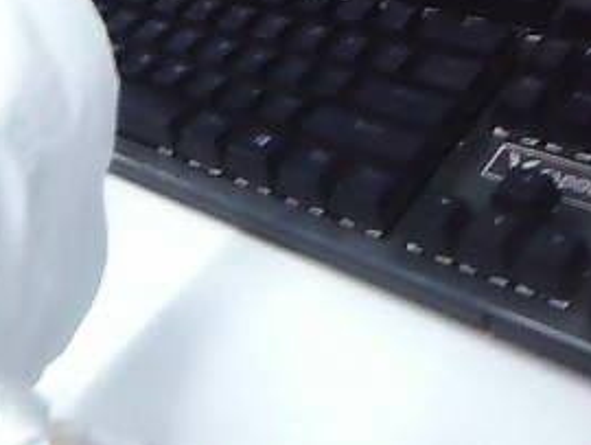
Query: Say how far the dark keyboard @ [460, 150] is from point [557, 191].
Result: Approx. 3.8 centimeters
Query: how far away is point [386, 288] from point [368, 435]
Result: Approx. 5.8 centimeters
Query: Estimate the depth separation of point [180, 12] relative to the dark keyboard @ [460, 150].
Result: Approx. 8.1 centimeters
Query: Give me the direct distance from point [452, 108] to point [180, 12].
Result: Approx. 13.7 centimeters
